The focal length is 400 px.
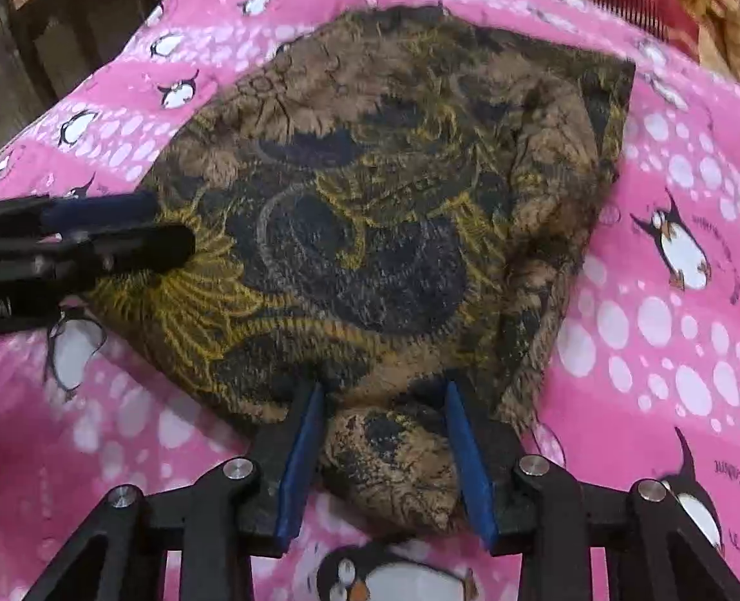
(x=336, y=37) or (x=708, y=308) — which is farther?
(x=336, y=37)

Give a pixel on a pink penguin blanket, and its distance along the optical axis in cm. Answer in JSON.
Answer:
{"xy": [699, 287], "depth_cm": 14.9}

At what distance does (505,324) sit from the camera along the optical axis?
12.3cm

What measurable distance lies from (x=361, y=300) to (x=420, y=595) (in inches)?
3.75

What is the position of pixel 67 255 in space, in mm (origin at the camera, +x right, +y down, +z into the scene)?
(-93, -13, 95)

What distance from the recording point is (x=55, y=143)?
0.888 ft

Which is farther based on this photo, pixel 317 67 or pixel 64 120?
pixel 64 120

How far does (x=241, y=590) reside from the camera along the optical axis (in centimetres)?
4.9

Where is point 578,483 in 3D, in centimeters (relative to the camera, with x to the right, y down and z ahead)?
(4.2, 3.7, 6.6)

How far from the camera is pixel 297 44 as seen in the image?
0.795ft

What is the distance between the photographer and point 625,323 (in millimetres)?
149

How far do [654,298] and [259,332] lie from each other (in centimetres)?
17.0

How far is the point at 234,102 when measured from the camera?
20.4 centimetres

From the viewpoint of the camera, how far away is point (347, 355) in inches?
4.53

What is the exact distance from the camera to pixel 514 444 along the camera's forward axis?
3.31 inches

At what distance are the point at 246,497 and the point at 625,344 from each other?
15.2 centimetres

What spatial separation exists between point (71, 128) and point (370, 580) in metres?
0.42

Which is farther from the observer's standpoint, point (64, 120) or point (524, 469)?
point (64, 120)
